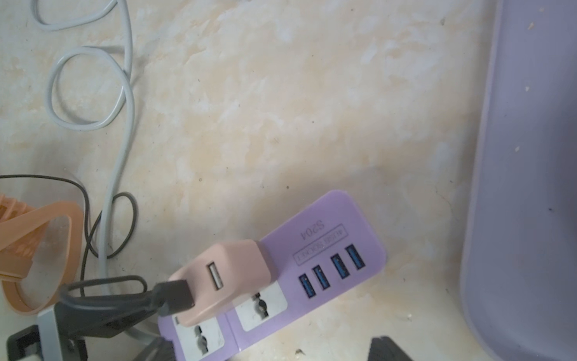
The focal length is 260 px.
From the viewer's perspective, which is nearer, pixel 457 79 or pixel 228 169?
pixel 457 79

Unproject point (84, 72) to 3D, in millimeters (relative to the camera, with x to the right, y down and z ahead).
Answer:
(-242, -119, 296)

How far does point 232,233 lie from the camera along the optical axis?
20.1cm

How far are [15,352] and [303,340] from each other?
0.567 feet

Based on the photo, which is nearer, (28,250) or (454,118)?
(454,118)

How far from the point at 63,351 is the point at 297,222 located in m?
0.148

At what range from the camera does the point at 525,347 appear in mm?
137

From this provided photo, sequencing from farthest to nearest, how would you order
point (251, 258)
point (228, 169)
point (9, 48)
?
point (9, 48)
point (228, 169)
point (251, 258)

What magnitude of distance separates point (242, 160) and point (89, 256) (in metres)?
0.188

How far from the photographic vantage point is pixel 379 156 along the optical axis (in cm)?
17.5

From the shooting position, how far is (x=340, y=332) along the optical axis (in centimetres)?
16.6

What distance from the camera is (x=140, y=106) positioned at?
25.6 centimetres

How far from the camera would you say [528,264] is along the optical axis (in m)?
0.141

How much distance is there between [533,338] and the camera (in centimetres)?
13.7

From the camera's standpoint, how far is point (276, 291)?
0.146 metres

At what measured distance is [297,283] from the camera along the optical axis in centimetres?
14.4

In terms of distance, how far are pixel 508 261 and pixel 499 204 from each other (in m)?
0.028

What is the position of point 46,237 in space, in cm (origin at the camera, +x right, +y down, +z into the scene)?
(-27.2, 6.0, 27.4)

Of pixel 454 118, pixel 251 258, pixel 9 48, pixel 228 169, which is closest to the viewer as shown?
pixel 251 258

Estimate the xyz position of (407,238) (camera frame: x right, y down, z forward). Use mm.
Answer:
(71, 33, 162)

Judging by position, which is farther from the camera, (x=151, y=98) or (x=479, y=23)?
(x=151, y=98)

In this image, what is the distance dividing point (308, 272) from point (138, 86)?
0.808 ft

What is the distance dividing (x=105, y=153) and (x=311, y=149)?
0.220 metres
